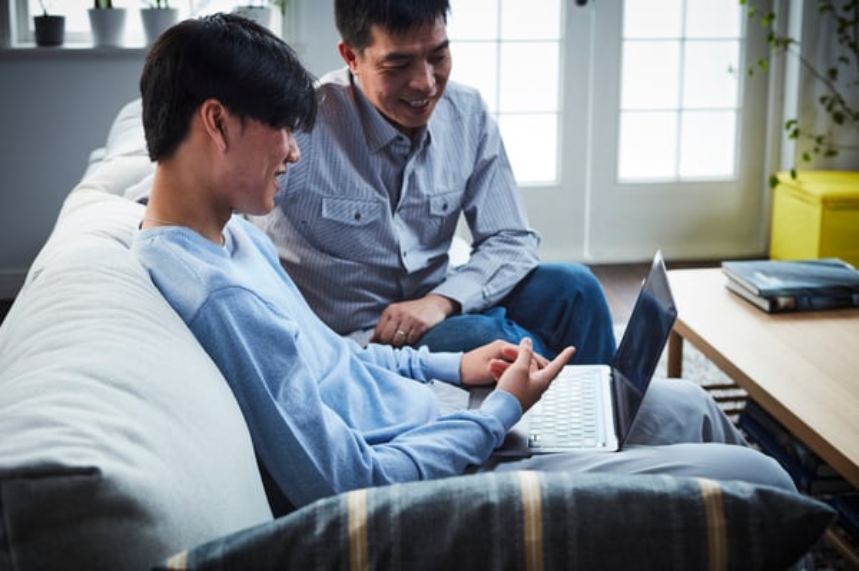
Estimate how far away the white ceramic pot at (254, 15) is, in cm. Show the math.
Edges: (233, 10), (270, 26)
Actual size ~ 14.4 cm
Size in pixels = sqrt((270 - 233)**2 + (26 - 10)**2) = 40 px
Focal length ~ 1090 px
Depth = focal length * actual size / size in pixels = 1090 * 14.4 / 40 = 392.4 cm
